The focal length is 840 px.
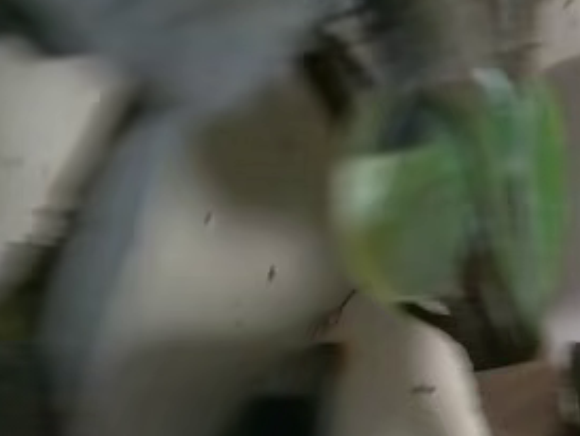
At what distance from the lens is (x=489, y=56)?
0.299ft

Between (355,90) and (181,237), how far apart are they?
2.8 centimetres

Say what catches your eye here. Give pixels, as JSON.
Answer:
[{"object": "green tie", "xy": [459, 209]}]

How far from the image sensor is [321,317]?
0.11 metres

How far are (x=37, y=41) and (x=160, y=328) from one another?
0.128ft

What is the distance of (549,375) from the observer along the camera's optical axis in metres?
0.10

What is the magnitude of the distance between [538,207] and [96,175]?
0.05 metres

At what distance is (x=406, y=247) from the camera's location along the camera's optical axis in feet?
0.29

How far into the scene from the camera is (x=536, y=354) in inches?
3.85

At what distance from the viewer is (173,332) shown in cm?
9.7

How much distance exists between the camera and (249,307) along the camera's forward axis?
0.343 feet

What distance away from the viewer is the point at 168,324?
0.318 ft

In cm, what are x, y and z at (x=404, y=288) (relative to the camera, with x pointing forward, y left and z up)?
(9.2, -1.3, -0.8)

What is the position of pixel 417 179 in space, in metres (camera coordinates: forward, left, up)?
(0.087, -0.013, 0.004)
